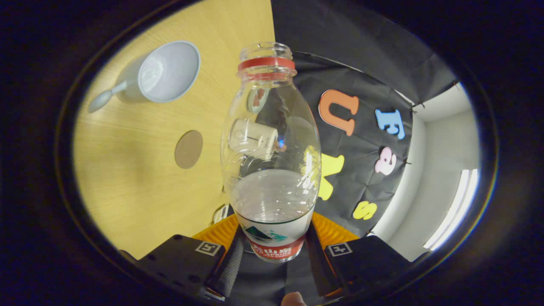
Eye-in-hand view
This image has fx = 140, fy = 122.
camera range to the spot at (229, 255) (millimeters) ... 65
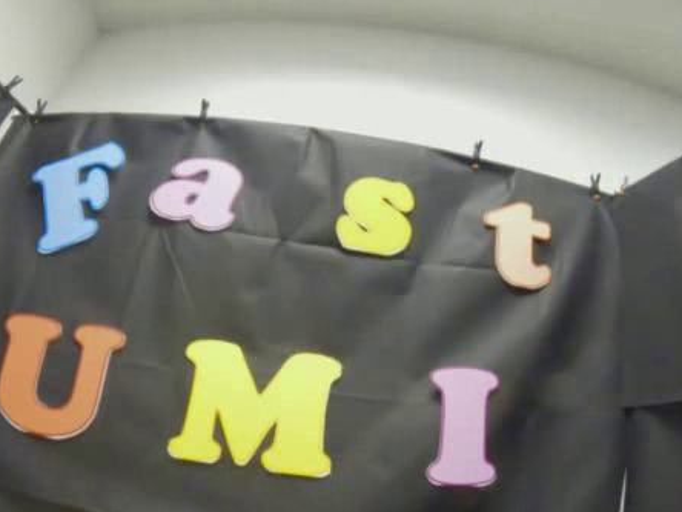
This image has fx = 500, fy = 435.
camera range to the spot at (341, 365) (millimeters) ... 1104
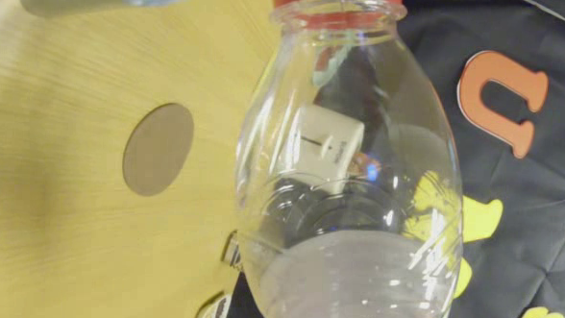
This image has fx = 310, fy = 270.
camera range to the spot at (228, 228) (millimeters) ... 648
